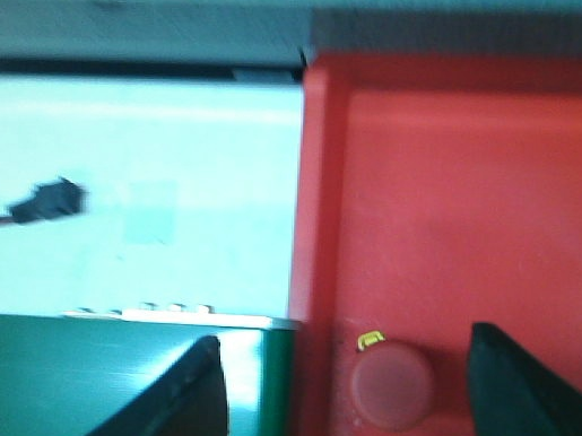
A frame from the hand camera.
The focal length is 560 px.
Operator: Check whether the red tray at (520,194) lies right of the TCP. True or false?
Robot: true
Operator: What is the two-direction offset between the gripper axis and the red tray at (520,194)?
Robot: right: 10.3 cm, then down: 3.1 cm
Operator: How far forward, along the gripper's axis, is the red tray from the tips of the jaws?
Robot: around 21.9 cm
